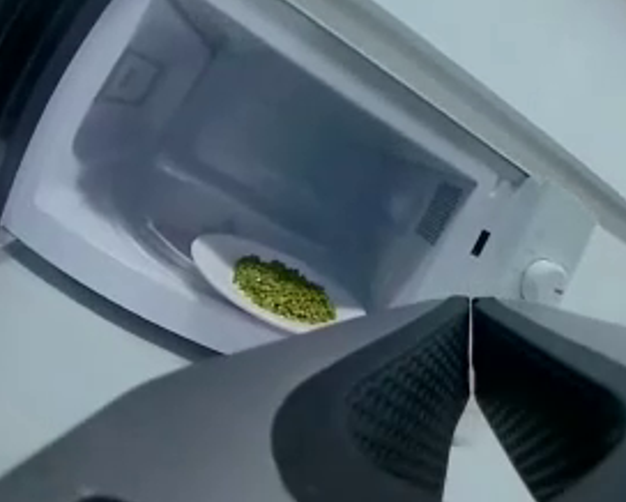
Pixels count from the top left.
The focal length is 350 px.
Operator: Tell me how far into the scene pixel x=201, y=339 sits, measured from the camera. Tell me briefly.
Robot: Roughly 0.275m from the viewpoint.
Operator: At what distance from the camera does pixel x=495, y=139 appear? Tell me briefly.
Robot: Maybe 1.272m.
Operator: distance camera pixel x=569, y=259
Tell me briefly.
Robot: The depth is 0.256m.
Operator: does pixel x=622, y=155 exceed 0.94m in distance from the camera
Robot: yep
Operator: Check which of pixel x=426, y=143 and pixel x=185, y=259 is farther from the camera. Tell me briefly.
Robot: Pixel x=185, y=259 is deeper.
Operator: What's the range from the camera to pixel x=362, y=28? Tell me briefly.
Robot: I'd estimate 1.129m.
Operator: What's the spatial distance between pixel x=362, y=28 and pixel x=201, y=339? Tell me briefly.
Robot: About 1.243m, straight-line.
